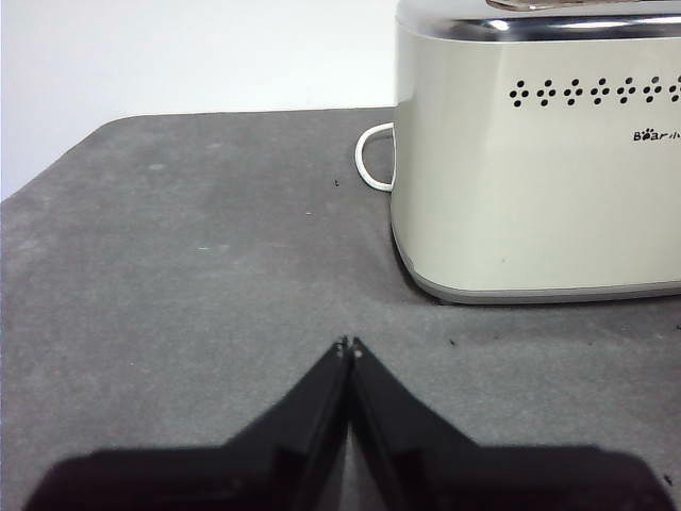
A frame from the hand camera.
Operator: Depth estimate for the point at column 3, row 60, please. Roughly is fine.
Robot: 0.70 m
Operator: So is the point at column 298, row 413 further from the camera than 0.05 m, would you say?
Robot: Yes
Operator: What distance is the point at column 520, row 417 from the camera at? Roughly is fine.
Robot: 0.26 m
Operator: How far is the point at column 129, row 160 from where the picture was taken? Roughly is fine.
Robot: 0.61 m
